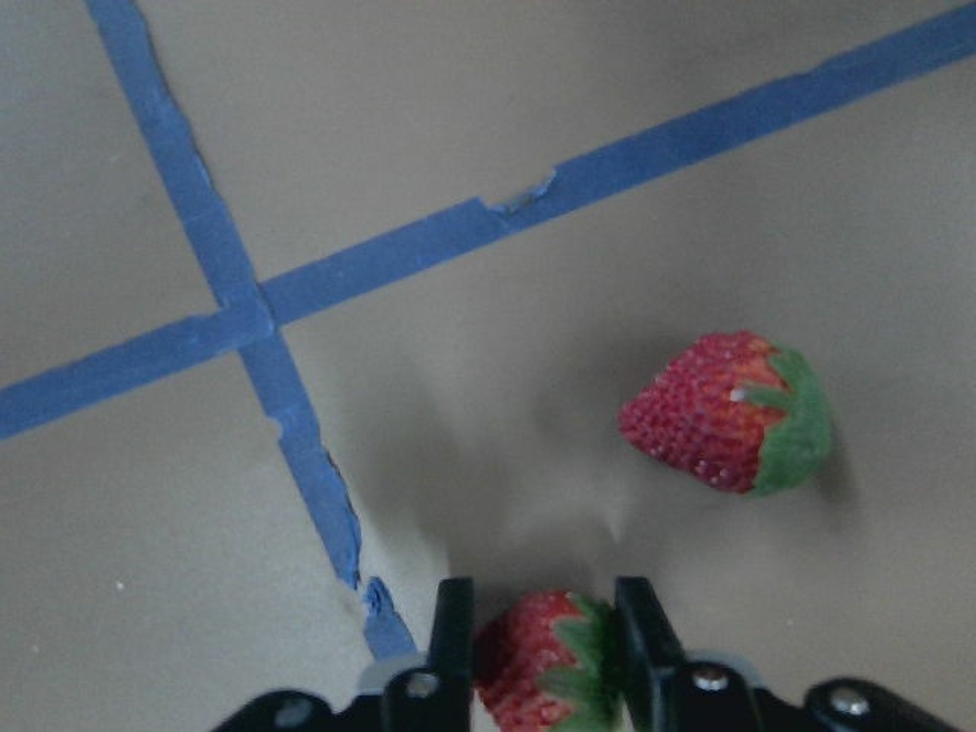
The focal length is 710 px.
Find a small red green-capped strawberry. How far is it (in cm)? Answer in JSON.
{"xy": [737, 415], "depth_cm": 12.7}
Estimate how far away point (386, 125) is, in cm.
14.4
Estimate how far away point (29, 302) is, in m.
0.147
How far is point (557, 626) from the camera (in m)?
0.142
